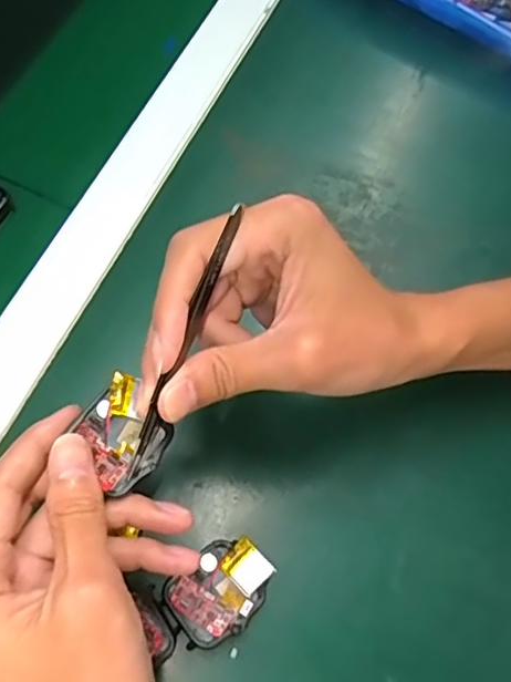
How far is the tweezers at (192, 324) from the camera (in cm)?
24.9
